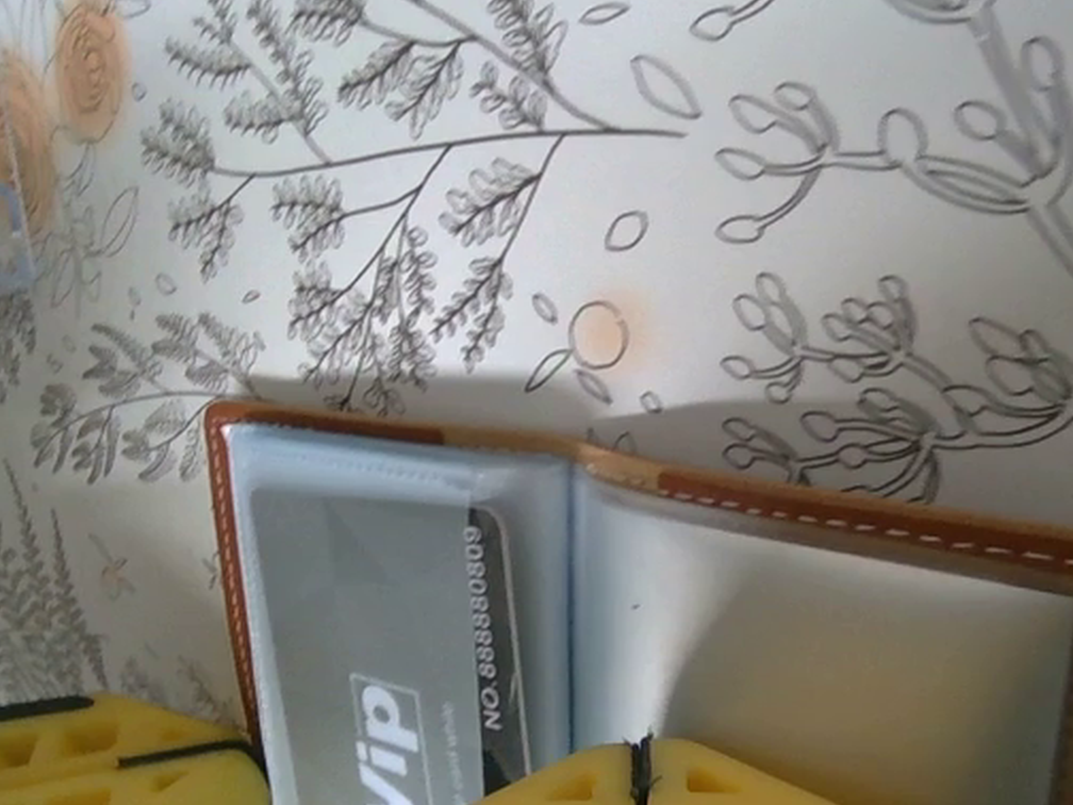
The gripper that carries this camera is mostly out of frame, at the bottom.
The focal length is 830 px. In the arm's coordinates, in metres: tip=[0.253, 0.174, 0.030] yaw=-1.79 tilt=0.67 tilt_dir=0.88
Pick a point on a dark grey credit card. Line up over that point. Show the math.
Dark grey credit card: at (505, 750)
Spot straight below the gripper: (721, 720)
Error right in the picture ≈ -0.022 m
Error up in the picture ≈ -0.003 m
Picture right, in the arm's axes = (cos(yaw), sin(yaw)) = (cos(-1.79), sin(-1.79)) = (-0.217, -0.976)
Picture up, in the arm's axes = (-sin(yaw), cos(yaw)) = (0.976, -0.217)
Move = error right · picture right + error up · picture up = -0.022 · (-0.217, -0.976) + (-0.003) · (0.976, -0.217) = (0.002, 0.022) m
Goal = tip + move = (0.253, 0.174) + (0.002, 0.022) = (0.255, 0.196) m
Length of the move = √(0.002² + 0.022²) = 0.022 m
Lined up before moving (within 0.02 m)? 0.022 ≥ 0.02, so no
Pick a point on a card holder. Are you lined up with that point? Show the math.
Card holder: at (1044, 701)
Spot straight below the gripper: (721, 720)
Error right in the picture ≈ 0.039 m
Error up in the picture ≈ 0.017 m
Picture right, in the arm's axes = (cos(yaw), sin(yaw)) = (cos(-1.79), sin(-1.79)) = (-0.217, -0.976)
Picture up, in the arm's axes = (-sin(yaw), cos(yaw)) = (0.976, -0.217)
Move = error right · picture right + error up · picture up = 0.039 · (-0.217, -0.976) + 0.017 · (0.976, -0.217) = (0.008, -0.042) m
Goal = tip + move = (0.253, 0.174) + (0.008, -0.042) = (0.261, 0.132) m
Length of the move = √(0.008² + (-0.042)²) = 0.043 m
Lined up (within 0.02 m)? 0.043 ≥ 0.02, so no
